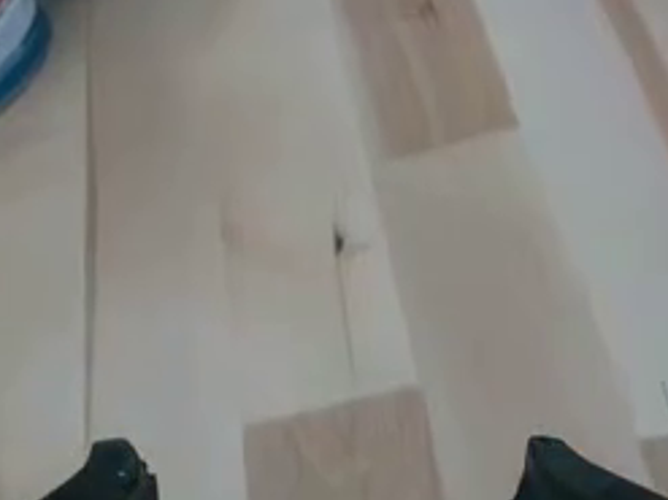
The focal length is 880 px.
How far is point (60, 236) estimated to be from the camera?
273 mm

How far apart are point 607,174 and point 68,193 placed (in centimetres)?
16.4

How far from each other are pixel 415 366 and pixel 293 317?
0.04 m

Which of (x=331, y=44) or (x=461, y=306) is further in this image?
(x=331, y=44)

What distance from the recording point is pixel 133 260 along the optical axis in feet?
0.86

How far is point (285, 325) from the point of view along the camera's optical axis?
23.7 cm

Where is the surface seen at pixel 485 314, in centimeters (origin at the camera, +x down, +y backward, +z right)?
(1.7, -22.6, 3.8)

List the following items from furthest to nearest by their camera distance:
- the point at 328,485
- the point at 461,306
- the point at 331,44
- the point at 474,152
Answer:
the point at 331,44 > the point at 474,152 > the point at 461,306 > the point at 328,485

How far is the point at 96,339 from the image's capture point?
24.7 centimetres

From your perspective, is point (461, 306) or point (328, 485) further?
point (461, 306)

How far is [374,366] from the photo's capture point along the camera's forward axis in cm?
22.4

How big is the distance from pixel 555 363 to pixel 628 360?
0.02 metres

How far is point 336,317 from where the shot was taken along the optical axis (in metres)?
0.23

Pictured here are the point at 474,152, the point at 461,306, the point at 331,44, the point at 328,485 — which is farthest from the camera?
the point at 331,44

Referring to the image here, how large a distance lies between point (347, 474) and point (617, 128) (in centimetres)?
12.2

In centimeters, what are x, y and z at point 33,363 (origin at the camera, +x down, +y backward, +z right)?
(3.3, -24.7, -8.8)

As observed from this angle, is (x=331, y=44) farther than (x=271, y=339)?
Yes

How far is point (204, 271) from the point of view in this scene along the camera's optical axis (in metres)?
0.25

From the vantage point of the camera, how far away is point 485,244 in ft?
0.78

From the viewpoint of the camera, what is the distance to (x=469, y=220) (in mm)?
244

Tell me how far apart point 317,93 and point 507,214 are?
0.08 meters

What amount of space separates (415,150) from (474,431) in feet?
0.30

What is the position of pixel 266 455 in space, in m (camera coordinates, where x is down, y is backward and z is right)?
(0.051, -0.215, -0.017)
